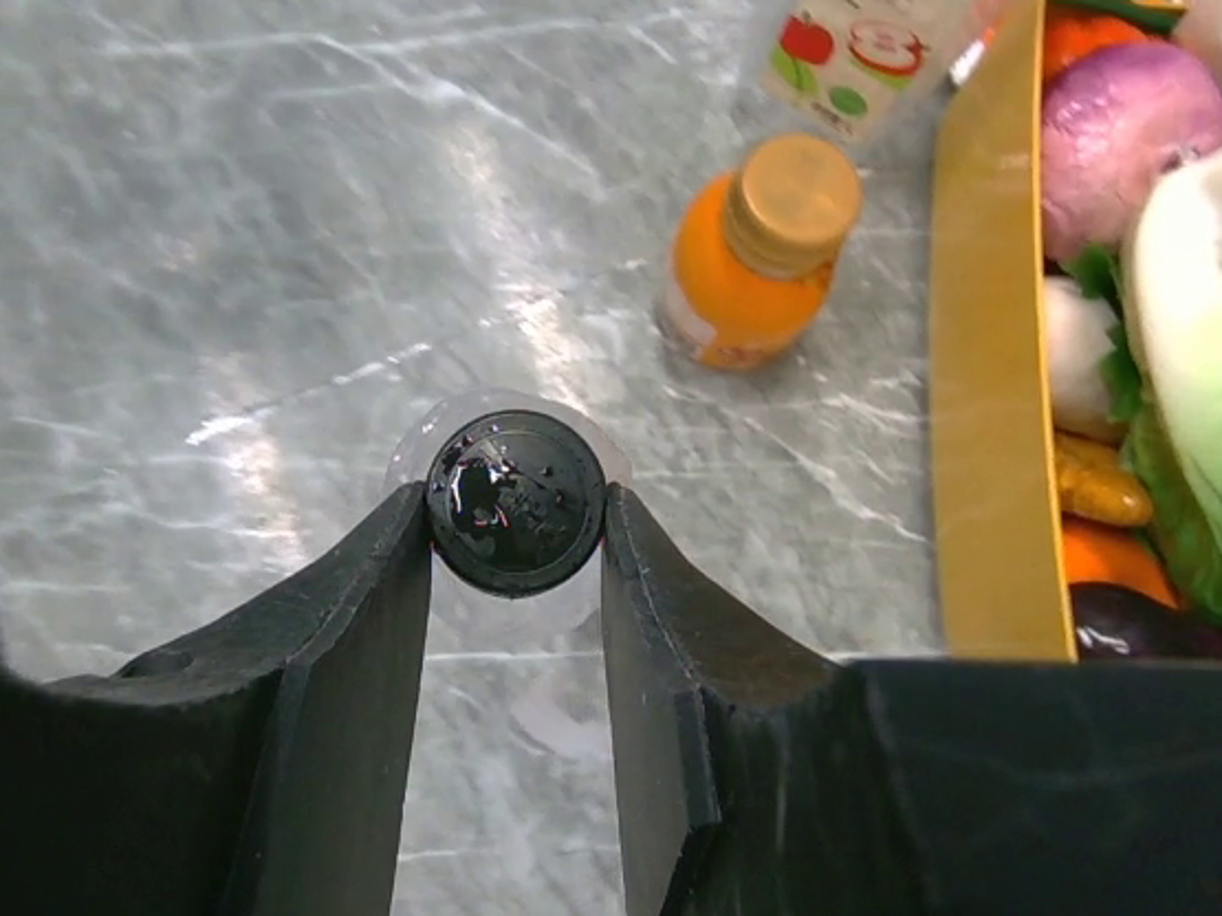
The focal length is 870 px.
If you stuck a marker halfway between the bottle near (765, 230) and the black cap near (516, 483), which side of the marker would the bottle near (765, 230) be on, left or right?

right

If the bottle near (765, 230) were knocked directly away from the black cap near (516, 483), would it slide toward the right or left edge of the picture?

right

